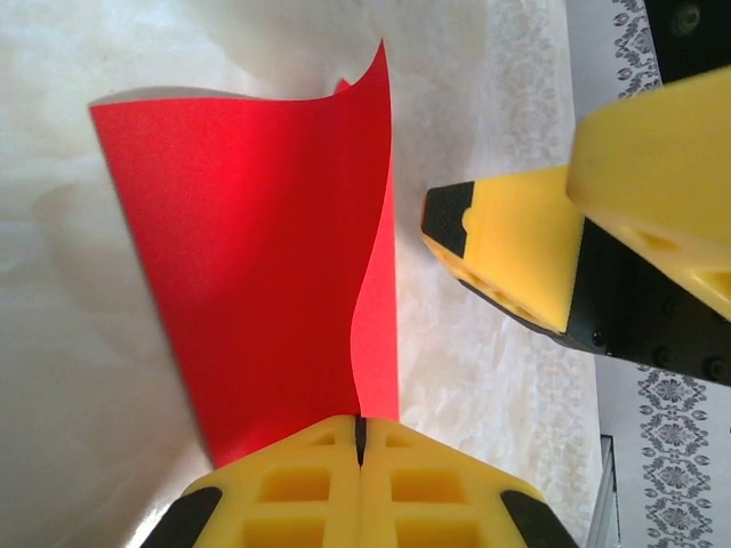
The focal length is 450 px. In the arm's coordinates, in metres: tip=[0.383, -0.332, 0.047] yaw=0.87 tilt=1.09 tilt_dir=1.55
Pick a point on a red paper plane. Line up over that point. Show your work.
Red paper plane: pixel (251, 263)
Where the gripper would land: (294, 431)
Gap right in the picture ≈ -0.009 m
Gap up in the picture ≈ 0.038 m
Picture right, in the arm's axes = (cos(yaw), sin(yaw)) = (cos(0.87), sin(0.87)) = (0.645, 0.764)
Picture up, in the arm's axes = (-sin(yaw), cos(yaw)) = (-0.764, 0.645)
Move = gap right × picture right + gap up × picture up = -0.009 × (0.645, 0.764) + 0.038 × (-0.764, 0.645) = (-0.035, 0.018) m
New position = tip + move = (0.383, -0.332) + (-0.035, 0.018) = (0.348, -0.314) m
Length of the move = √((-0.035)² + 0.018²) = 0.039 m
Lined up already (within 0.02 m)? 0.039 ≥ 0.02, so no
